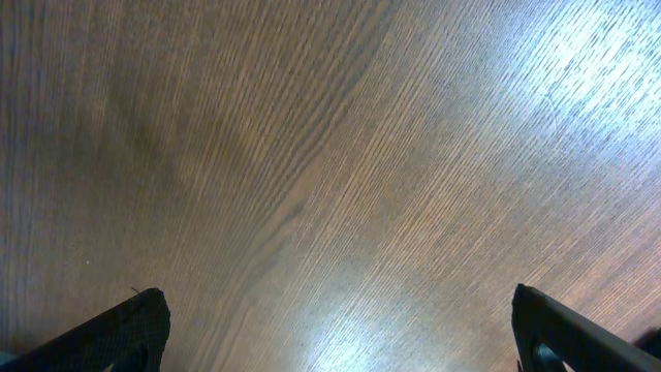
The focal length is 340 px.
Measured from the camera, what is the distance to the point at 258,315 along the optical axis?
277mm

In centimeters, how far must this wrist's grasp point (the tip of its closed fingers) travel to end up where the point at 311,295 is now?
17.9

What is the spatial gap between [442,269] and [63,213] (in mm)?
278

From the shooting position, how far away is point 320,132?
0.207m

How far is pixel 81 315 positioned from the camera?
279 millimetres

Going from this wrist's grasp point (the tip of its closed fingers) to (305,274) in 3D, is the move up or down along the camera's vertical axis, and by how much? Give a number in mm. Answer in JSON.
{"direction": "down", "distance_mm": 34}

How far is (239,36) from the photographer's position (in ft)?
0.602

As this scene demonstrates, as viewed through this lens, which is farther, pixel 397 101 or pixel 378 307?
pixel 378 307

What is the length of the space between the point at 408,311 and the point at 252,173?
0.168 metres

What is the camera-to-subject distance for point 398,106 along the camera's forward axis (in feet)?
0.654

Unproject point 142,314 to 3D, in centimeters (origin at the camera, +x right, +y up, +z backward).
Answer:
(-4.6, -3.2, -8.3)

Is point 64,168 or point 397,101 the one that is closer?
point 397,101

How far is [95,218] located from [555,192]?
31.9cm

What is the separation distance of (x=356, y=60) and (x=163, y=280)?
0.218 metres

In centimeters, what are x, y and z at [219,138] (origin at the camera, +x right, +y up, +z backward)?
(-6.8, 2.9, -21.0)

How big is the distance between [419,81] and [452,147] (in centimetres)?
4.7

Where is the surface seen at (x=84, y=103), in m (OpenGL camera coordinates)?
(-0.147, 0.049, -0.201)

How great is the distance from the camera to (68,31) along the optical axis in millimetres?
183

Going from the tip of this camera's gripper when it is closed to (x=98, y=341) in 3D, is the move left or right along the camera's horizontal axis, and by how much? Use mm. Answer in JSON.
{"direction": "left", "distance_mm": 47}

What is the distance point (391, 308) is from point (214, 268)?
144mm

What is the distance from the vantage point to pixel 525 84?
193mm

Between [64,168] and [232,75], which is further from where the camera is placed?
[64,168]

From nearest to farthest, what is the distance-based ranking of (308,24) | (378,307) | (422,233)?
(308,24), (422,233), (378,307)

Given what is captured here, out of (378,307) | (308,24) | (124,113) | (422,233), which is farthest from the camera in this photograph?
(378,307)

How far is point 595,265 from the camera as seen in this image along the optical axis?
249 mm

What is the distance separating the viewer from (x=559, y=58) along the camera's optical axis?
0.611ft

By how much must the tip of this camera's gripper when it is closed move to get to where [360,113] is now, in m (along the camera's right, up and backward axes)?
(0.020, 0.078, -0.107)
